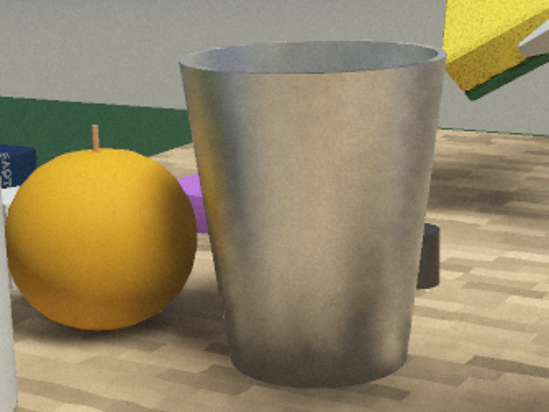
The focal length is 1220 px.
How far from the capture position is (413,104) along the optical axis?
38.9 cm

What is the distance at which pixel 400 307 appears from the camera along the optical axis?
41.6 centimetres

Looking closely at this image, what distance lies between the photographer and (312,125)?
37.8 cm

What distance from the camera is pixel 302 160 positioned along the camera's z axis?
383 millimetres

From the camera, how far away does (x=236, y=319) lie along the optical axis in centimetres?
41.9

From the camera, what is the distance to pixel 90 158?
0.458 metres

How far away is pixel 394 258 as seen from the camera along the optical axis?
40.5cm

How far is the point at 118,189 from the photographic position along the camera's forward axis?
44.5cm
